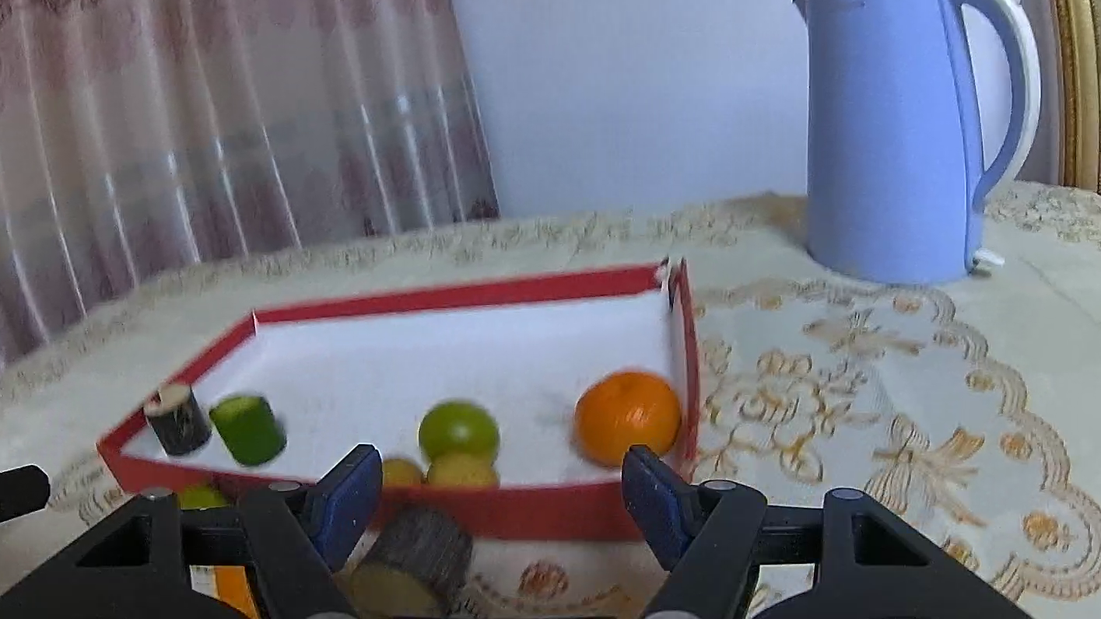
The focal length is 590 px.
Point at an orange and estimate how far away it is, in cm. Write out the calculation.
Pixel: (626, 408)
Endpoints: (574, 432), (679, 402)
Size in pixels = √((679 − 574)² + (432 − 402)²) = 109 px
Actual size ≈ 4.6 cm
Depth = focal length × actual size ÷ size in pixels = 590 × 4.6 ÷ 109 = 24.9 cm
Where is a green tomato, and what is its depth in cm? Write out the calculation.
Pixel: (458, 425)
Endpoints: (418, 432), (498, 430)
Size in pixels = √((498 − 418)² + (432 − 430)²) = 80 px
Actual size ≈ 3.5 cm
Depth = focal length × actual size ÷ size in pixels = 590 × 3.5 ÷ 80 = 25.8 cm
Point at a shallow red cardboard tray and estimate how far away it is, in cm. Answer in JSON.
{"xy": [587, 510], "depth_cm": 19.8}
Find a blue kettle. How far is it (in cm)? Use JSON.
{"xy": [899, 183], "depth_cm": 32.8}
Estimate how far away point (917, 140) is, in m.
0.310
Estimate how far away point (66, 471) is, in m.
0.318
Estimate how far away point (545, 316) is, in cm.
37.5
